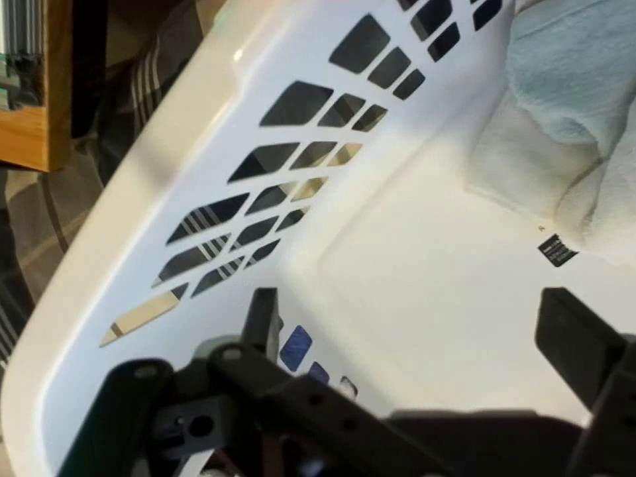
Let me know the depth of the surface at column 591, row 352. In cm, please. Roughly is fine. Its depth is about 13 cm.
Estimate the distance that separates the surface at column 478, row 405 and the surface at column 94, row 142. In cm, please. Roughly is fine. I'd say 44 cm.
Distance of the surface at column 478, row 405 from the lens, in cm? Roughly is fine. 46 cm, roughly.
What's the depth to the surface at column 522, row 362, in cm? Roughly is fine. Estimated at 43 cm.
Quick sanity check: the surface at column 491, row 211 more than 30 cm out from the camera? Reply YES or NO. YES
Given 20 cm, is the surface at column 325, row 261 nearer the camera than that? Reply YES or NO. NO
